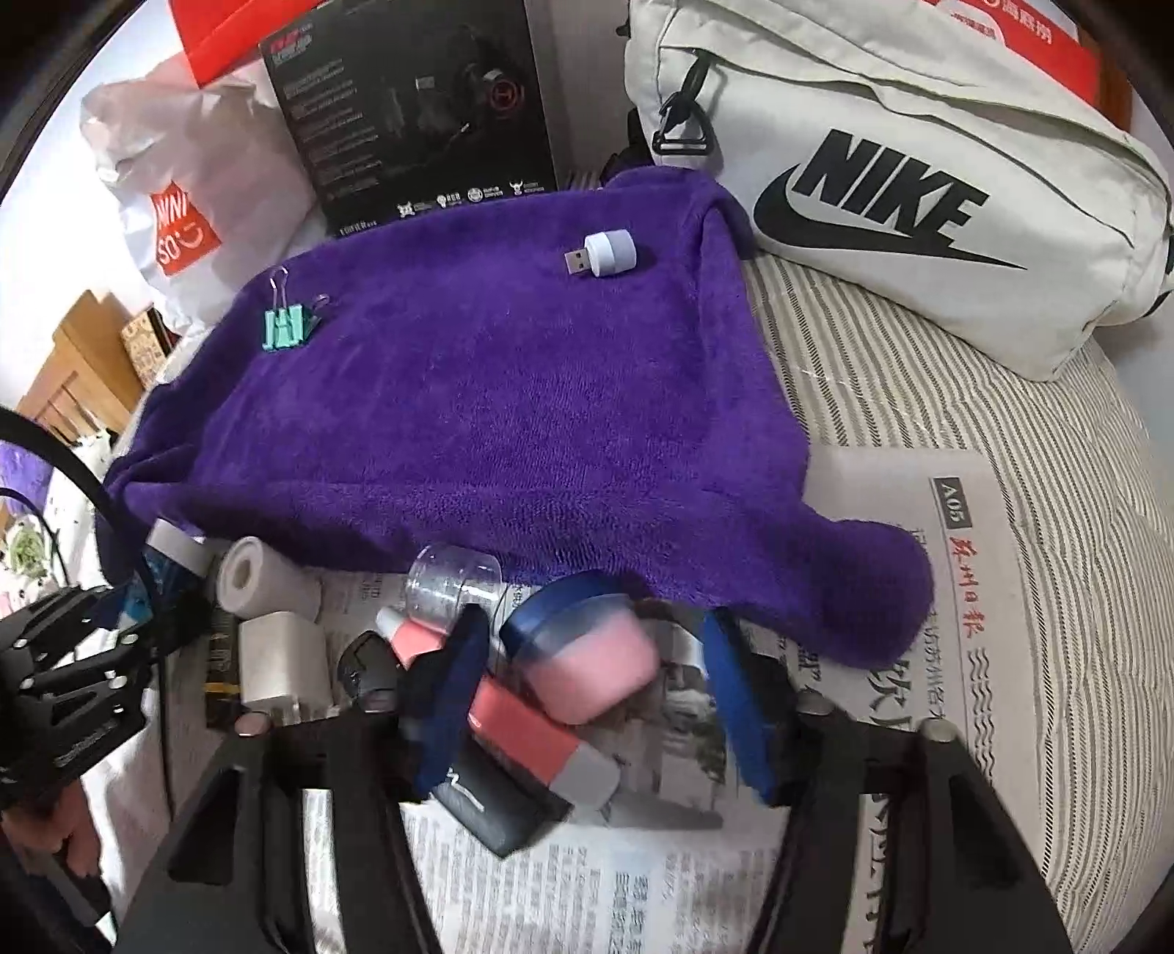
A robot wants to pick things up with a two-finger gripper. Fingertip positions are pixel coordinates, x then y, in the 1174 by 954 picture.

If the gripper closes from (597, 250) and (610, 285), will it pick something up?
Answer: Yes

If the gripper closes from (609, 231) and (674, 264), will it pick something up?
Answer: No

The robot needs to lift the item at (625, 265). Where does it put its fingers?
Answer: [[547, 277], [658, 254]]

